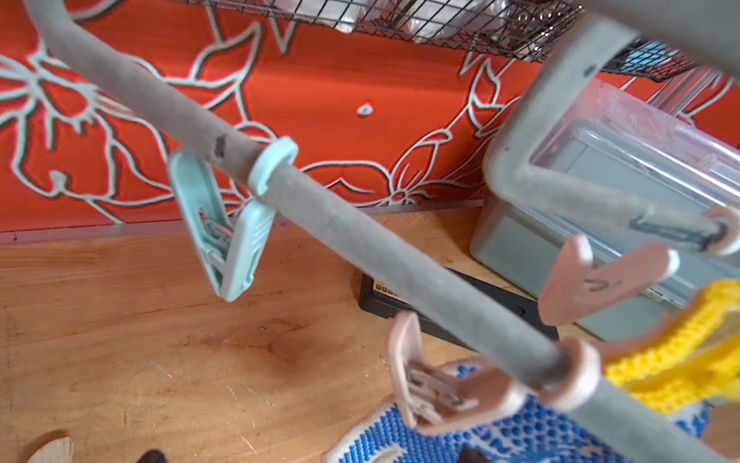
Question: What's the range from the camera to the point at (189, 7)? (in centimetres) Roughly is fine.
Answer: 30 centimetres.

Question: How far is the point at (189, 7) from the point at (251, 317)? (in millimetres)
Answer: Close to 266 millimetres.

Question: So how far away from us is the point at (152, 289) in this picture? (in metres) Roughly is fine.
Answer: Roughly 0.35 metres.

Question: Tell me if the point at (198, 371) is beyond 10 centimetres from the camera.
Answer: yes

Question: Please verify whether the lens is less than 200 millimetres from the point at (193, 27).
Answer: no

